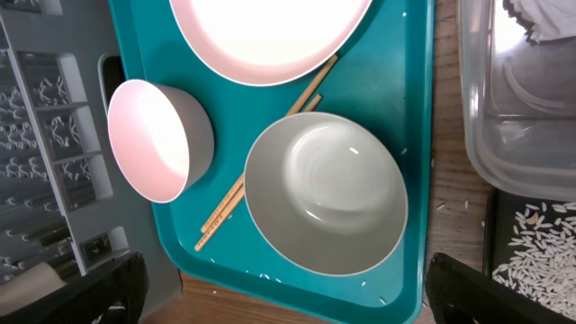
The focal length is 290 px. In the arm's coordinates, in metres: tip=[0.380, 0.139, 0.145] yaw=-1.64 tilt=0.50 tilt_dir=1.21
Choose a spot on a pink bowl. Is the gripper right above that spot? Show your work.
Pink bowl: pixel (263, 40)
Where the gripper would land: (376, 158)
Offset right in the picture ~ -0.098 m
Offset up in the picture ~ 0.085 m
Picture right, in the arm's axes = (cos(yaw), sin(yaw)) = (cos(-1.64), sin(-1.64)) = (-0.069, -0.998)
Picture up, in the arm's axes = (-sin(yaw), cos(yaw)) = (0.998, -0.069)
Move = offset right * picture right + offset up * picture up = -0.098 * (-0.069, -0.998) + 0.085 * (0.998, -0.069) = (0.092, 0.092) m
Goal = tip + move = (0.380, 0.139) + (0.092, 0.092) = (0.472, 0.231) m
Length of the move = sqrt(0.092**2 + 0.092**2) = 0.130 m
Lined up (within 0.02 m)? 0.130 >= 0.02, so no
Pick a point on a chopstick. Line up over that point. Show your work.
Chopstick: pixel (235, 194)
Where the gripper would land: (376, 158)
Offset right in the picture ~ -0.137 m
Offset up in the picture ~ -0.060 m
Picture right, in the arm's axes = (cos(yaw), sin(yaw)) = (cos(-1.64), sin(-1.64)) = (-0.069, -0.998)
Picture up, in the arm's axes = (-sin(yaw), cos(yaw)) = (0.998, -0.069)
Move = offset right * picture right + offset up * picture up = -0.137 * (-0.069, -0.998) + (-0.060) * (0.998, -0.069) = (-0.050, 0.141) m
Goal = tip + move = (0.380, 0.139) + (-0.050, 0.141) = (0.330, 0.280) m
Length of the move = sqrt((-0.050)**2 + 0.141**2) = 0.150 m
Lined up before the move (within 0.02 m)? 0.150 >= 0.02, so no
